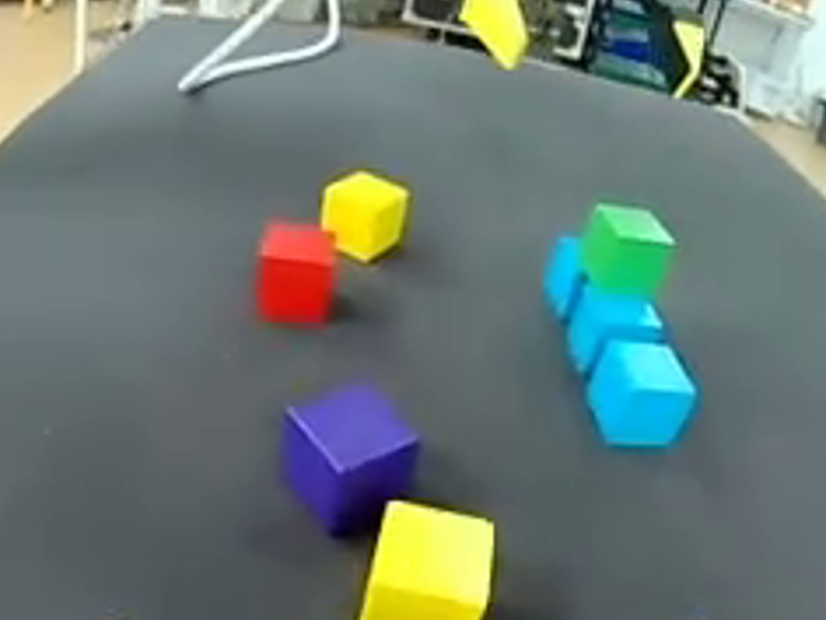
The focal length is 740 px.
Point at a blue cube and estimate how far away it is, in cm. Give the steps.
Position in the image: (638, 390)
Endpoints: (589, 394), (694, 394)
Size in the image = 694 - 589 = 105 px
True size ≈ 4.2 cm
Distance from the camera = focal length * true size / size in the image = 740 * 4.2 / 105 = 29.6 cm
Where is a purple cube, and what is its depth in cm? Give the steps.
Position in the image: (351, 450)
Endpoints: (297, 494), (395, 409)
Size in the image = sqrt((395 - 297)^2 + (494 - 409)^2) = 130 px
True size ≈ 4.0 cm
Distance from the camera = focal length * true size / size in the image = 740 * 4.0 / 130 = 22.8 cm
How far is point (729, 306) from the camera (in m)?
0.40
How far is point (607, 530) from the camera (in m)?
0.25
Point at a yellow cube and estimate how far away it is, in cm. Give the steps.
Position in the image: (428, 583)
Endpoints: (373, 570), (489, 597)
Size in the image = sqrt((489 - 373)^2 + (597 - 570)^2) = 119 px
True size ≈ 3.0 cm
Distance from the camera = focal length * true size / size in the image = 740 * 3.0 / 119 = 18.7 cm
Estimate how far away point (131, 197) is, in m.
0.36
